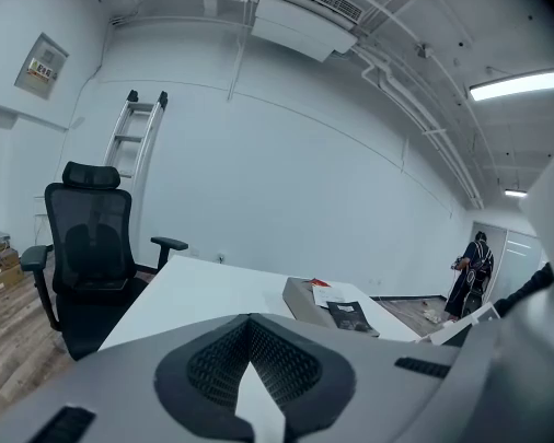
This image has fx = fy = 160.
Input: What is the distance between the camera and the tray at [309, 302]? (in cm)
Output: 35.2 centimeters.
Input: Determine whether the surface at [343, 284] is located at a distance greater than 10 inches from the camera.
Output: Yep.
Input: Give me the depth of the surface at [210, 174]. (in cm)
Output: 154.6 centimeters.
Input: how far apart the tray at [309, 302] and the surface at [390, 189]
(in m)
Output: 2.612 meters.
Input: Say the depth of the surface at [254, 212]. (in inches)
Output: 67.7 inches.
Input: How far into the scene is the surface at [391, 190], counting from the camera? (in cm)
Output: 230.6 centimeters.
